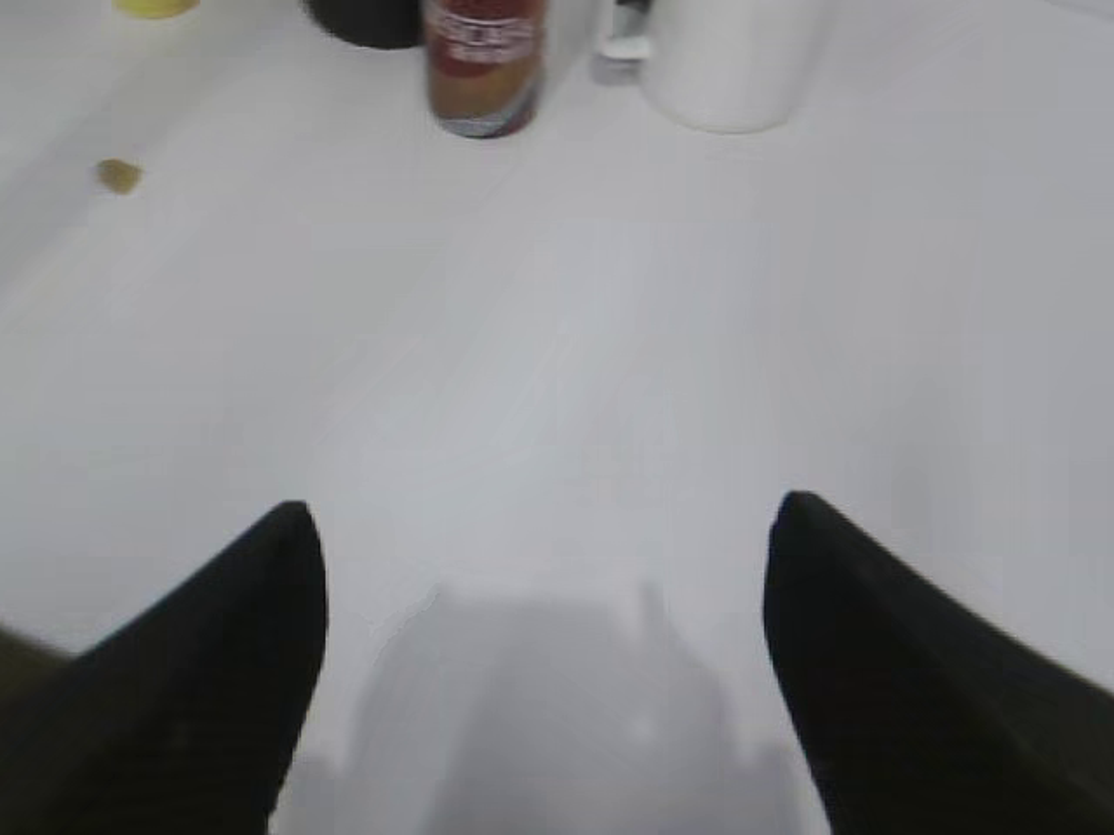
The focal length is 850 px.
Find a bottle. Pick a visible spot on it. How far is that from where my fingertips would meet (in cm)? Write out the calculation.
Where the fingertips would meet: at (552, 564), depth ≈ 12.1 cm
Bottle: at (484, 44), depth ≈ 36.3 cm
Forward = object depth - fingertip depth = 36.3 - 12.1 = 24.2 cm
Right of the fingertips ≈ -3.1 cm
Down from the fingertips ≈ -17.0 cm
Distance = sqrt(forward^2 + right^2 + down^2) = sqrt(24.2^2 + (-3.1)^2 + (-17.0)^2) = 29.7 cm
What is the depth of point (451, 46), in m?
0.367
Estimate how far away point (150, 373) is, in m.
0.323
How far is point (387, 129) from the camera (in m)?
0.411
